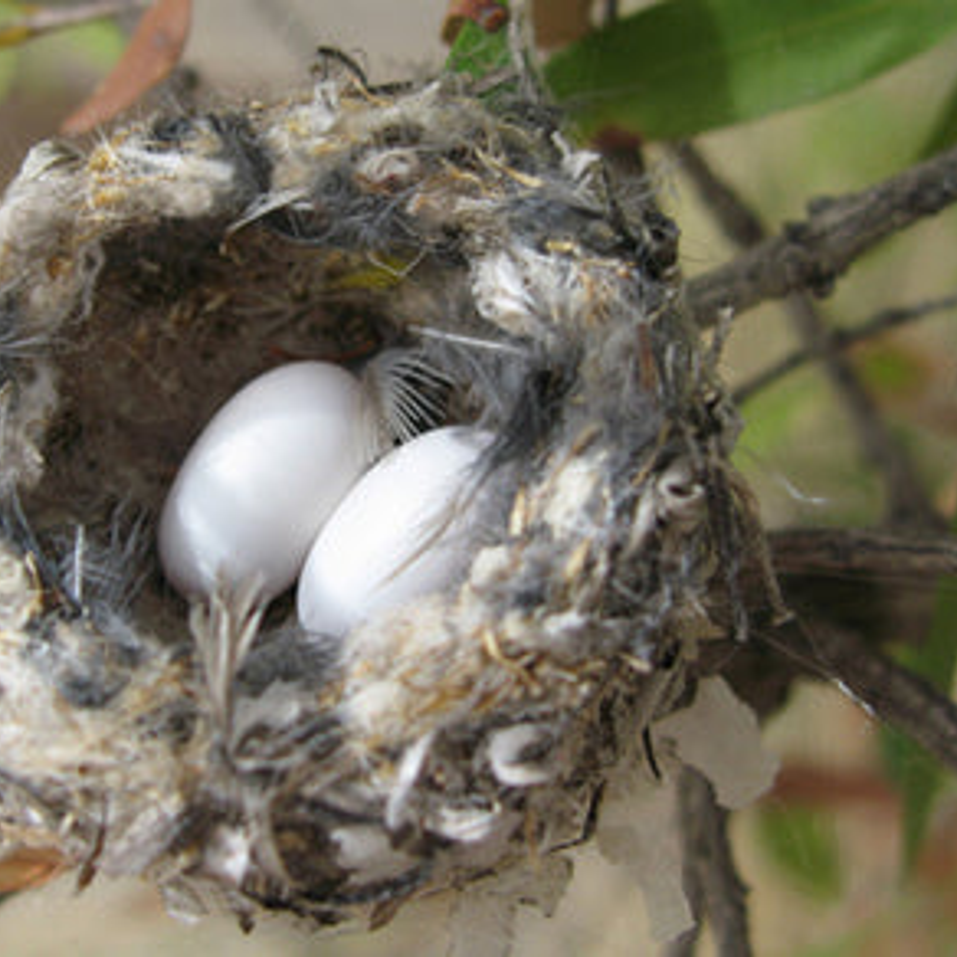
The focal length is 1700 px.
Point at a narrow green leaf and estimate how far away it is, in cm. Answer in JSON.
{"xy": [945, 640], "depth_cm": 8.1}
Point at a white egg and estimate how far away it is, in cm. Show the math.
Position in the image: (267, 480)
Opposite edges: (181, 591), (345, 371)
Span in the image = √((345 - 181)² + (591 - 371)²) = 274 px
Real span ≈ 1.3 cm
Distance from the camera = focal length · real span / span in the image = 1700 · 1.3 / 274 = 8.1 cm
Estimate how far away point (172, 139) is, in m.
0.07
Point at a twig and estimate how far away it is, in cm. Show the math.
Position in the image: (827, 355)
Opposite edges: (689, 145), (932, 526)
Span in the image = √((932 - 689)² + (526 - 145)²) = 452 px
Real span ≈ 2.7 cm
Distance from the camera = focal length · real span / span in the image = 1700 · 2.7 / 452 = 10.2 cm
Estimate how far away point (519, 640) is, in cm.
6.3
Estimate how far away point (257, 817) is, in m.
0.06
